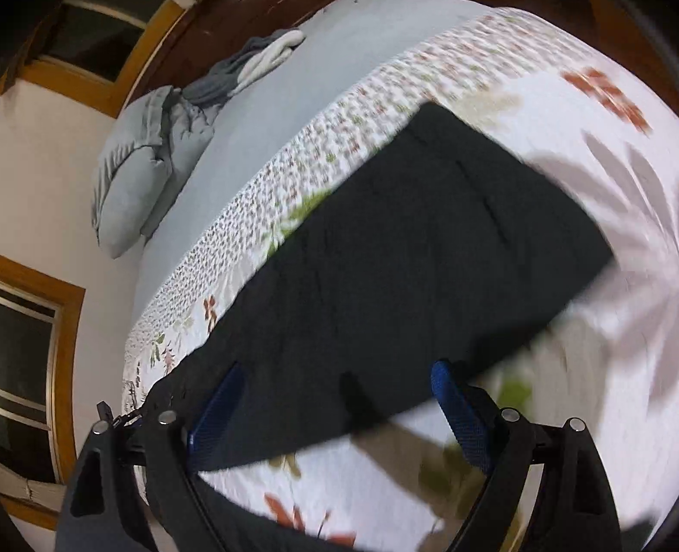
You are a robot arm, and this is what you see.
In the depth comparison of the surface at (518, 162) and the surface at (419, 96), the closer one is the surface at (518, 162).
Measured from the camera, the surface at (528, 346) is 10.7 cm away.
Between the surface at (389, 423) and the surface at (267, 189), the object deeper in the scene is the surface at (267, 189).
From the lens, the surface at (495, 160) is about 15.0 cm away.
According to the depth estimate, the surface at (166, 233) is 83.3 cm from the camera.
